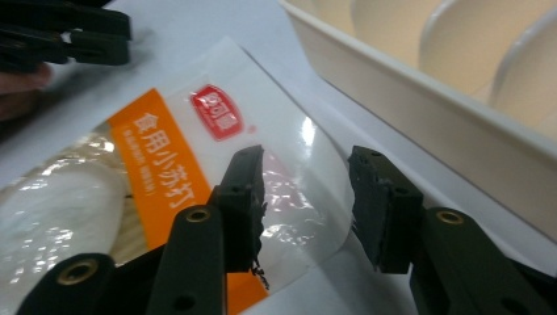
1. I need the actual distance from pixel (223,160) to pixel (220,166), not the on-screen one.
0.4 cm
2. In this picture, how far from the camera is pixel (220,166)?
15.4 cm
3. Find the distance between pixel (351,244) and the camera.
11.5 cm
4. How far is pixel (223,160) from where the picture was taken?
15.5 cm
